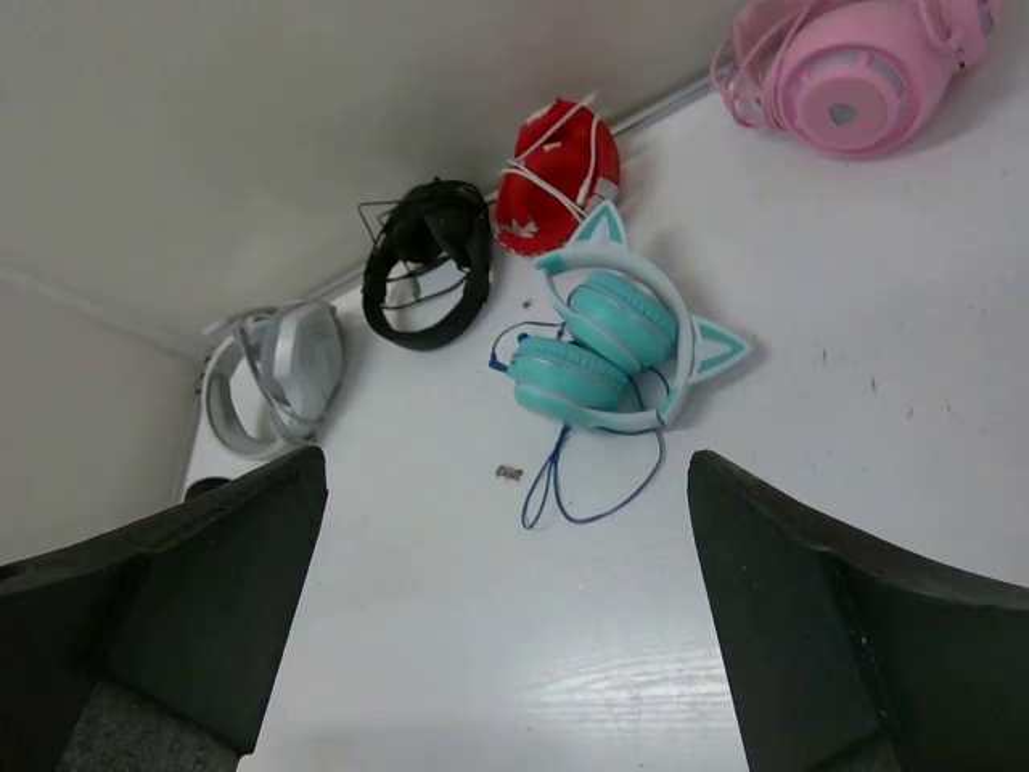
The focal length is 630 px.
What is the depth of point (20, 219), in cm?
75.5
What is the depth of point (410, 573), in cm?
55.7
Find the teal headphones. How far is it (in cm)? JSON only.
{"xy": [627, 330], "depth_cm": 44.4}
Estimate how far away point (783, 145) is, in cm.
50.7
